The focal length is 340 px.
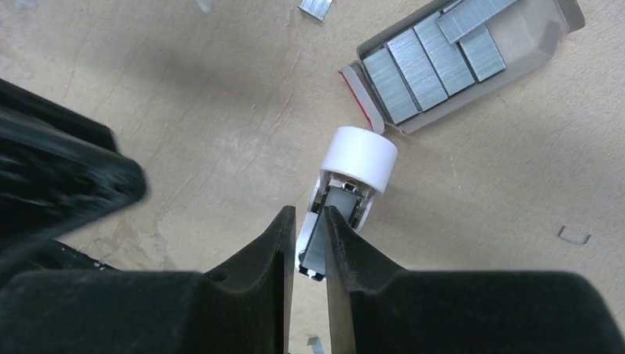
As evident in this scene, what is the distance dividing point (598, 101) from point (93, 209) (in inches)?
7.79

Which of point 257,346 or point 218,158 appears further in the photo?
point 218,158

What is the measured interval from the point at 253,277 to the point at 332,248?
0.031 metres

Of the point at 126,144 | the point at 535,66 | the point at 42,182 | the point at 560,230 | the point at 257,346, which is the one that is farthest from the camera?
the point at 126,144

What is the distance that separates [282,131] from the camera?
0.177 metres

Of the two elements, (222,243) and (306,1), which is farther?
(222,243)

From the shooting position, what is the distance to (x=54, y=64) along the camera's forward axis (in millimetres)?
192

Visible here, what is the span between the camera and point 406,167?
0.170 metres

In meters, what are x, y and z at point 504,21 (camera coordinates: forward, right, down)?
(0.144, 0.082, -0.066)

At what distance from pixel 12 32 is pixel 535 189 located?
11.50 inches

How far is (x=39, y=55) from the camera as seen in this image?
0.193 meters

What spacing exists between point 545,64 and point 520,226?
7.7cm

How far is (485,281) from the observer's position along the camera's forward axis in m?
0.034

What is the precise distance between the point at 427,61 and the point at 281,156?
0.084m

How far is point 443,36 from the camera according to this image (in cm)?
14.6

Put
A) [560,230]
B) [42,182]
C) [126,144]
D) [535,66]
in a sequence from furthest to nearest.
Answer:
[126,144], [560,230], [535,66], [42,182]

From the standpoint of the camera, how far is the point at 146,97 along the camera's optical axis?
18.7cm

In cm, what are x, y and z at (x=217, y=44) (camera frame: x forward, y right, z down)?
(17.2, -4.8, -6.7)

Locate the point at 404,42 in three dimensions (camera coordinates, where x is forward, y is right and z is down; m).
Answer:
(0.149, 0.040, -0.059)

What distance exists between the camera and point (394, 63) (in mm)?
152

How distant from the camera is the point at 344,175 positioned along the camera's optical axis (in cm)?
14.4

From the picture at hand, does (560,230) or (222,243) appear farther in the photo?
(222,243)

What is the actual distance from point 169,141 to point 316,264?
0.350 feet
